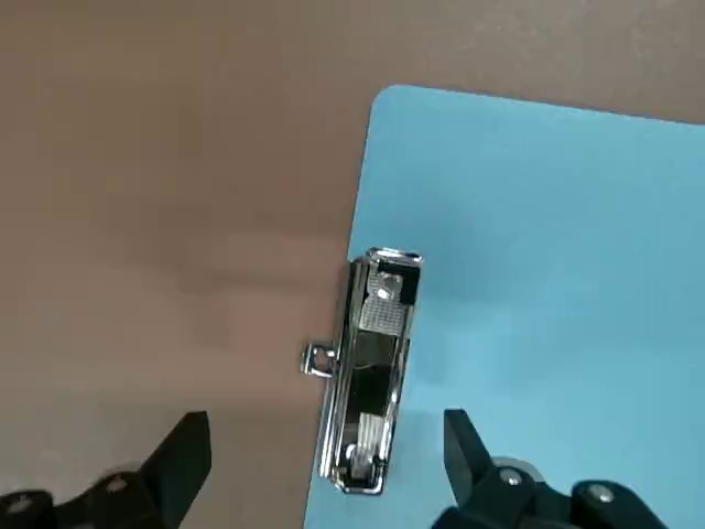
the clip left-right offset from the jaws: right: 1.5 centimeters
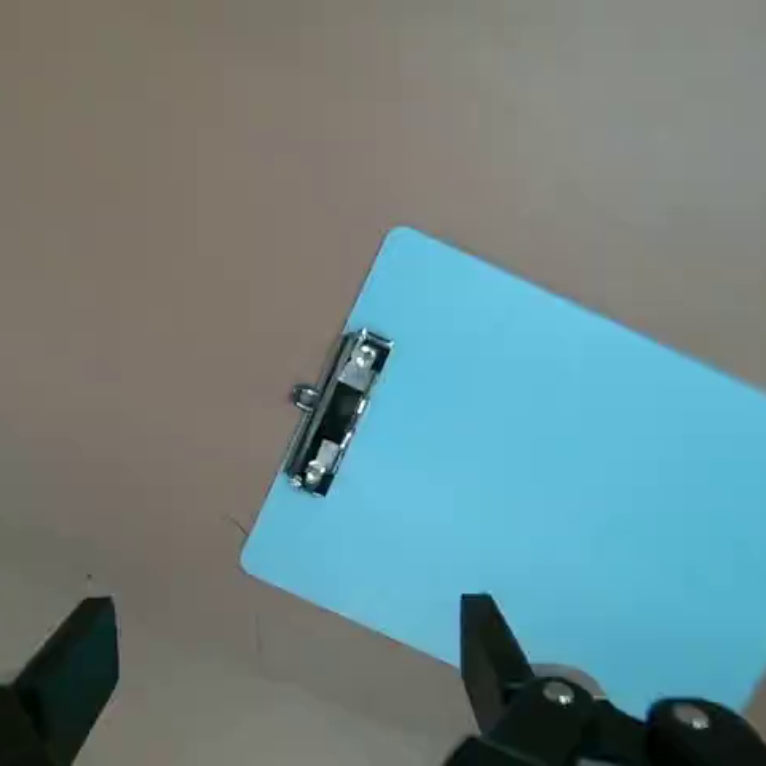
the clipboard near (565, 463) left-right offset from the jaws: right: 14.2 centimeters
